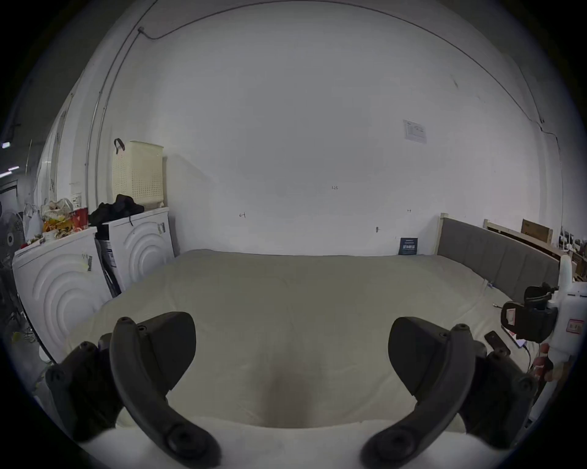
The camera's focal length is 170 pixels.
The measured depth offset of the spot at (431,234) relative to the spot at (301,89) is 208 millimetres.
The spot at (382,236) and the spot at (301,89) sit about 1242 millimetres from each other.
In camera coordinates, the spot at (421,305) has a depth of 563 millimetres.
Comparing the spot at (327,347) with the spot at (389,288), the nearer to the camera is the spot at (327,347).
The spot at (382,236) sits 1193 millimetres from the camera.
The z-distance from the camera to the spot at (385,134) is 1003 millimetres.
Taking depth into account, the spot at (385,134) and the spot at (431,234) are 895 millimetres apart.
